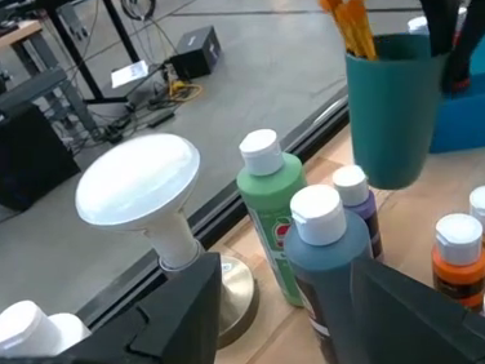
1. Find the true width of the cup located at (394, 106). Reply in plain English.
The real width of the cup located at (394, 106) is roughly 69 millimetres.
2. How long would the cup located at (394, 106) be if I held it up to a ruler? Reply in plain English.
The overall length of the cup located at (394, 106) works out to 135 millimetres.
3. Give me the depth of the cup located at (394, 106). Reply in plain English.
The cup located at (394, 106) sits 329 millimetres from the camera.
